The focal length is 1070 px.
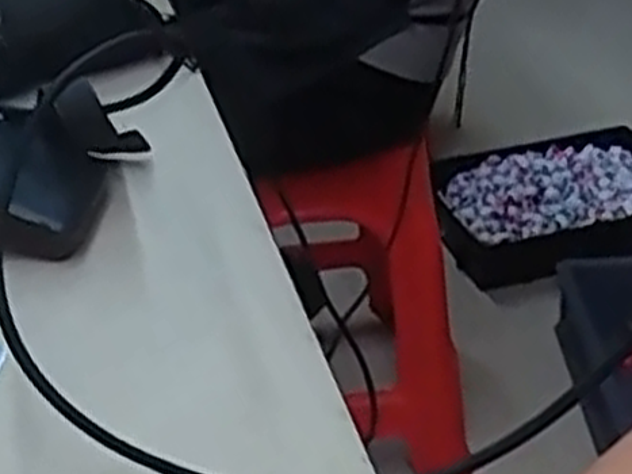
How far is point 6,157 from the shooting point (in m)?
0.591

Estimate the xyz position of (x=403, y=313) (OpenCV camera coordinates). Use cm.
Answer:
(11.1, 9.7, 135.1)

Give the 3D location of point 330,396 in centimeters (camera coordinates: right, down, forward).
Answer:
(0.6, 6.9, 46.5)

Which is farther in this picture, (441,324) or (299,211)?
(441,324)

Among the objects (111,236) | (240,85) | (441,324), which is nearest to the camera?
(111,236)

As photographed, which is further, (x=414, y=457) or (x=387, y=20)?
(x=414, y=457)

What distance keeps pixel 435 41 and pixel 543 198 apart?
774 mm

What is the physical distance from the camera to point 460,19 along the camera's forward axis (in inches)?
43.86

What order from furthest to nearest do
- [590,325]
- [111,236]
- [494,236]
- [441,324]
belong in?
[494,236], [590,325], [441,324], [111,236]

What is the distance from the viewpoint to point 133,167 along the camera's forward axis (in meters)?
0.647

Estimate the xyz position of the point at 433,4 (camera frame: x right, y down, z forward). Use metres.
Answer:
(0.118, -0.233, 1.075)

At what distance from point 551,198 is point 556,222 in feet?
0.146

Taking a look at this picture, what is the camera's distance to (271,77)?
104.7 cm

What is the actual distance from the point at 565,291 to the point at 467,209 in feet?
0.854

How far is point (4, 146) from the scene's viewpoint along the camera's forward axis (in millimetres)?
596

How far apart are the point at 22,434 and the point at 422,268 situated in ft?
3.057

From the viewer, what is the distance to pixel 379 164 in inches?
44.79

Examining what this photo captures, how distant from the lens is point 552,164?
185.7cm

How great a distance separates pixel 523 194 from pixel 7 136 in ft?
4.365

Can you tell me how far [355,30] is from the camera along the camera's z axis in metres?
1.061

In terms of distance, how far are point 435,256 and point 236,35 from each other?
414 mm

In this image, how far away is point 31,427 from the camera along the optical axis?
44.2cm
